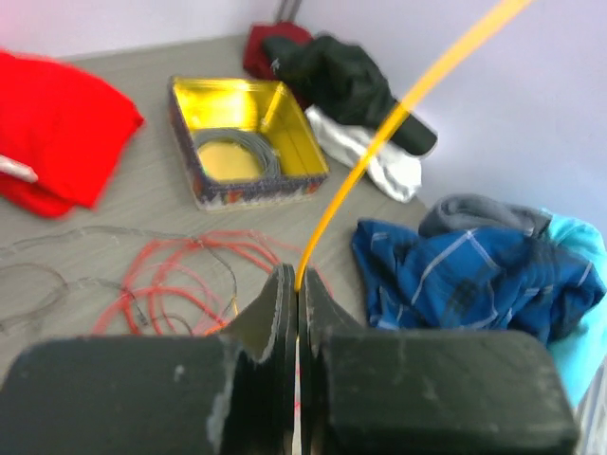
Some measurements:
I need the width of the yellow tin at x=285, y=114. (Unit: cm)

17.8

Range to the yellow tin at x=285, y=114? (Unit: cm)

54.7

